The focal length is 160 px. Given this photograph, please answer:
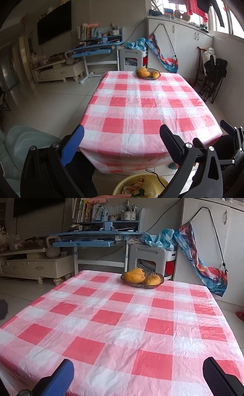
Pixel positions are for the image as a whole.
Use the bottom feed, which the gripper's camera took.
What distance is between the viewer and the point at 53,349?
23.7cm

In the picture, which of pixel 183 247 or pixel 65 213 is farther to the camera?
pixel 65 213

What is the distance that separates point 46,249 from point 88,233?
0.669 metres

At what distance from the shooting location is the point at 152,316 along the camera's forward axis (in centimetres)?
34.8

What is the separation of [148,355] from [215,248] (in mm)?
1265

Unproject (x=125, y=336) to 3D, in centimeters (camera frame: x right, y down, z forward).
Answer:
(0.5, 7.1, 28.1)

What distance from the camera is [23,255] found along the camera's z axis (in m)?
1.784

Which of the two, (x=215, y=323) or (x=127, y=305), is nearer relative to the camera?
(x=215, y=323)

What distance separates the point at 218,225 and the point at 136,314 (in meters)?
1.215

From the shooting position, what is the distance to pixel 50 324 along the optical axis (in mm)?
304

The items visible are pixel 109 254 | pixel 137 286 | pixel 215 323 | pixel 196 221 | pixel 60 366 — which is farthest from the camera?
pixel 109 254

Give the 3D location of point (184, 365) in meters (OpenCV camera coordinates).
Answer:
(0.094, 0.102, 0.210)

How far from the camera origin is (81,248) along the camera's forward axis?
173.3cm

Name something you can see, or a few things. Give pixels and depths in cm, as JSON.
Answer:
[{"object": "table", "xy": [127, 333], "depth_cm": 28.7}]

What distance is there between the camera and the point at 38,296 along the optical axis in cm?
144.8

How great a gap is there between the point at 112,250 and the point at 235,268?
1.238 meters

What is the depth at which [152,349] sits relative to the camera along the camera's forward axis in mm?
246

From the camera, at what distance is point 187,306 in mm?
396
